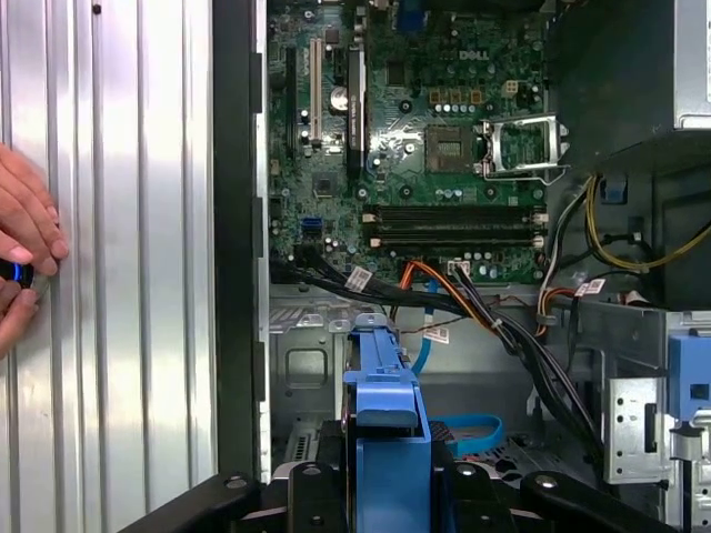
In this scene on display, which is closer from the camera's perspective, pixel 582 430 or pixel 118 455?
pixel 582 430

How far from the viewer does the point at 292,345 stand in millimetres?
401

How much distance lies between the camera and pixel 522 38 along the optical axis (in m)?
0.39

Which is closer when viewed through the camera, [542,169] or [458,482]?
[458,482]

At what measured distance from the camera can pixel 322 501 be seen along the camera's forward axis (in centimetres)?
9.5

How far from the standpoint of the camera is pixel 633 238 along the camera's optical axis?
40.6 centimetres

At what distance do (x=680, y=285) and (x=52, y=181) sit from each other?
0.56 metres

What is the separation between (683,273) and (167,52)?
19.43 inches

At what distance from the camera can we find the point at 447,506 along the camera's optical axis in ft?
0.33

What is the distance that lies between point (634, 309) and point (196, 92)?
0.39m

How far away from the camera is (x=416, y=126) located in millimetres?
390

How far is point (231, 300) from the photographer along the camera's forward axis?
0.748 feet

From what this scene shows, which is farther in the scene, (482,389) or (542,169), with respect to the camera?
(482,389)

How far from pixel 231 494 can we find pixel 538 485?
0.07 metres

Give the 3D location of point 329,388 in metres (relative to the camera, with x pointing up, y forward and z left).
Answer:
(-0.105, 0.403, 0.022)

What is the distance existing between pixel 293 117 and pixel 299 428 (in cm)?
27.6

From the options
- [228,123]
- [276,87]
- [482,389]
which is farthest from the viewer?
[482,389]

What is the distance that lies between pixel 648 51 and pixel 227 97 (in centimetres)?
25.9

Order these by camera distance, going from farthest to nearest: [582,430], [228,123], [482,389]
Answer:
[482,389], [582,430], [228,123]

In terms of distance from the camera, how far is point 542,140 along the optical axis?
1.291 ft

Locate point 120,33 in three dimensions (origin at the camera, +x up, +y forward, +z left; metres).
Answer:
(0.218, 0.397, 0.212)

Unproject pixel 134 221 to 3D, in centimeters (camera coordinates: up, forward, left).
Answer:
(4.7, 39.9, 19.9)

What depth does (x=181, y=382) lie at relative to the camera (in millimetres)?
403
